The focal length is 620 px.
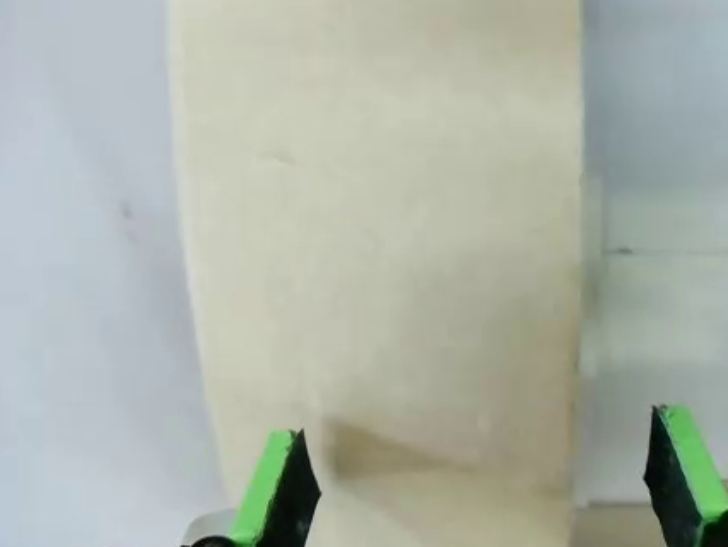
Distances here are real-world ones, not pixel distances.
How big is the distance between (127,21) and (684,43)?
0.260 m

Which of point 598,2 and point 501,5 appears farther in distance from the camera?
point 598,2

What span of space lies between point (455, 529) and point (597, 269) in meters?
0.141

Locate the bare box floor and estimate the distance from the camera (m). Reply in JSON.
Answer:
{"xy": [701, 221], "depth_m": 0.225}

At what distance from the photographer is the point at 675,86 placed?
21.5 centimetres

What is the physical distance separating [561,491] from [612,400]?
153 mm

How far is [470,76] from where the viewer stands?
0.107 m

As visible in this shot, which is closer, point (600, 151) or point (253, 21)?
point (253, 21)

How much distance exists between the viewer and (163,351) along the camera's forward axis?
327mm

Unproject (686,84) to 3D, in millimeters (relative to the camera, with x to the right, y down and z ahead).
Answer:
(126, -74, 214)

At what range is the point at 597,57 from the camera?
0.729 ft

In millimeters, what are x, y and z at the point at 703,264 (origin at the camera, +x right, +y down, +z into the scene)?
(139, -3, 229)

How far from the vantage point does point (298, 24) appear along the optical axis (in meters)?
0.132

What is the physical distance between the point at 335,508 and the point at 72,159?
9.72 inches

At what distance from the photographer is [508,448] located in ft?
0.414

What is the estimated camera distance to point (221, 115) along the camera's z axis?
0.160m

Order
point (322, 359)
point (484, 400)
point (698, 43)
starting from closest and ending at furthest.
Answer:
point (484, 400) → point (322, 359) → point (698, 43)

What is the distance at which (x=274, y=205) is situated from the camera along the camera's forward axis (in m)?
0.153
